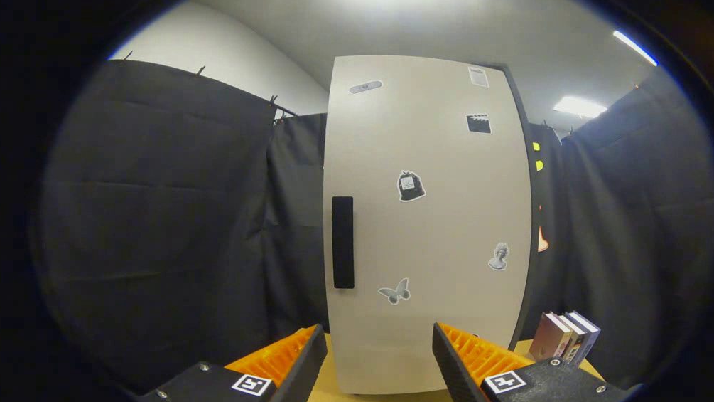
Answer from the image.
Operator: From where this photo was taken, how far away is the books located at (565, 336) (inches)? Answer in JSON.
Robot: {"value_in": 12}
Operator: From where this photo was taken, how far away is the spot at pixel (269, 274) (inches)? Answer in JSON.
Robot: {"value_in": 39}
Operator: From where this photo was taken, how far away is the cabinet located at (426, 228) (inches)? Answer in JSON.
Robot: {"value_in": 11}
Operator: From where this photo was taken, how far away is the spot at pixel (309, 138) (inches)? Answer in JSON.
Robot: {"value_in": 47}
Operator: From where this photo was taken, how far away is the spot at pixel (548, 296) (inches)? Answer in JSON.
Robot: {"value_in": 32}
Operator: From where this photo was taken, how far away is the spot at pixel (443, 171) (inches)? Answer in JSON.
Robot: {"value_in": 11}
